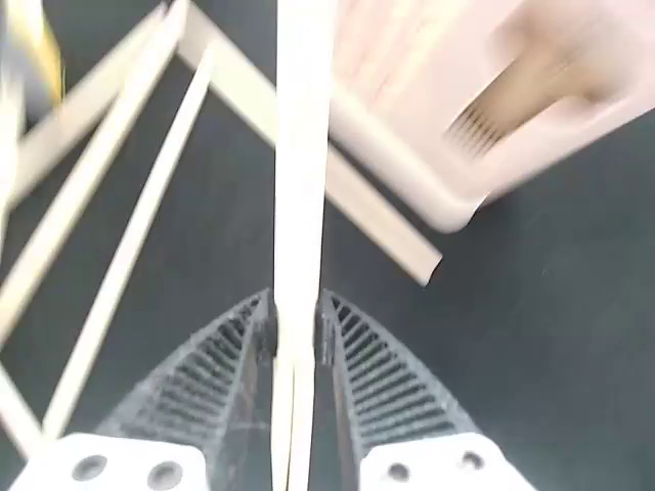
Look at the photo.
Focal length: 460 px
<question>What is the depth value of the wooden chopstick seen at column 302, row 153?</question>
<answer>110 mm.</answer>
<question>Are the camera and pixel column 649, row 136 less than 200 mm apart? Return a boolean.</question>
<answer>False</answer>
<question>Out of pixel column 180, row 420 and the basket seen at column 491, row 92, which is closer in?</question>
<answer>Pixel column 180, row 420.</answer>
<question>Distance of pixel column 649, row 115 from the lens?</question>
<answer>313 mm.</answer>
<question>Roughly how far is pixel column 649, row 115 from the wooden chopstick seen at column 302, row 153 in the actual scene?</question>
<answer>310 mm.</answer>
